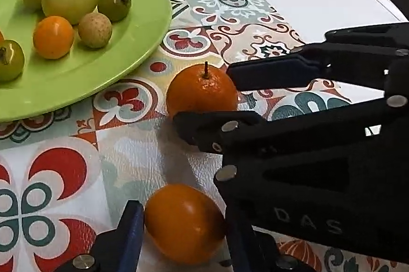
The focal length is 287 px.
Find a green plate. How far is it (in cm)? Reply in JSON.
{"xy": [58, 96], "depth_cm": 15.6}
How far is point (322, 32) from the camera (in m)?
0.26
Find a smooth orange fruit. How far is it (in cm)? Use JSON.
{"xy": [185, 223], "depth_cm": 10.9}
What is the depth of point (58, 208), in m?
0.14
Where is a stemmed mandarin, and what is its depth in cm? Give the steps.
Pixel: (202, 93)
Edge pixels: (166, 92), (233, 84)
Apparent size = √((233 − 166)² + (92 − 84)²) = 67 px
Actual size ≈ 3.7 cm
Depth = focal length × actual size / apparent size = 287 × 3.7 / 67 = 15.8 cm
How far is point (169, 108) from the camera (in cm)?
15.8
